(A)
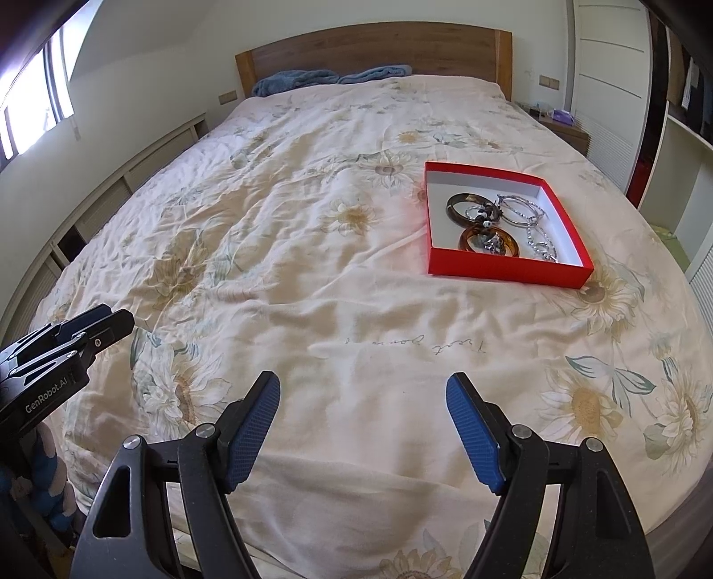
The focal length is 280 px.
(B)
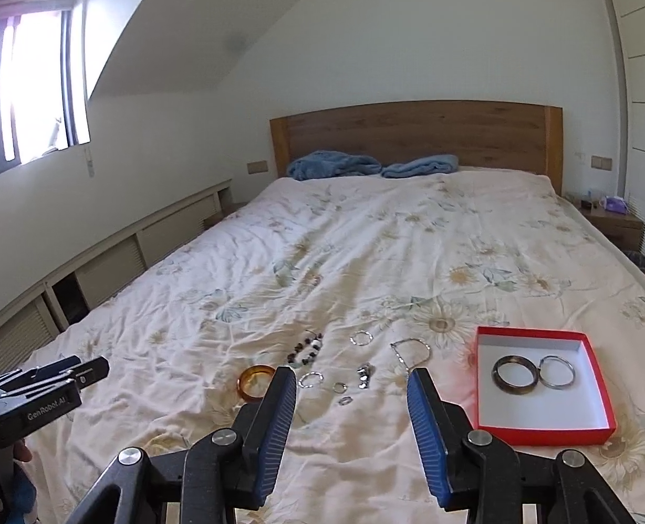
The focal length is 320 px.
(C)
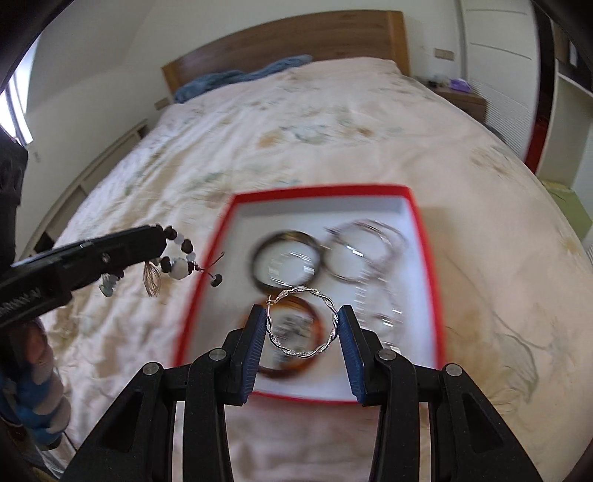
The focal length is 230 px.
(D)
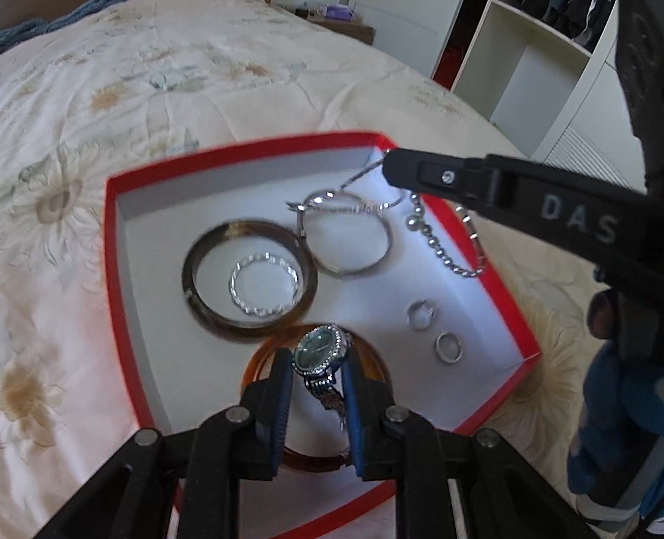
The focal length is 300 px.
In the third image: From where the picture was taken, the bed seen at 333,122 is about 45.3 centimeters away.
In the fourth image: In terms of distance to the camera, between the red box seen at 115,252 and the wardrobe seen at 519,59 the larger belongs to the wardrobe.
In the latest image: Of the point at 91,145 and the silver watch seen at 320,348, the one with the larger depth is the point at 91,145.
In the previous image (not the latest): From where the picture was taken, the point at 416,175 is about 26.7 centimeters away.
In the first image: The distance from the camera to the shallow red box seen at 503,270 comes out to 26.2 centimeters.
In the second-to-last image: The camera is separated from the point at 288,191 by 25.0 centimeters.
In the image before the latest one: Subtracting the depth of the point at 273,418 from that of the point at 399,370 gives -7.5 centimeters.
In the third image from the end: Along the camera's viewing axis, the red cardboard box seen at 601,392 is 30.6 centimeters out.
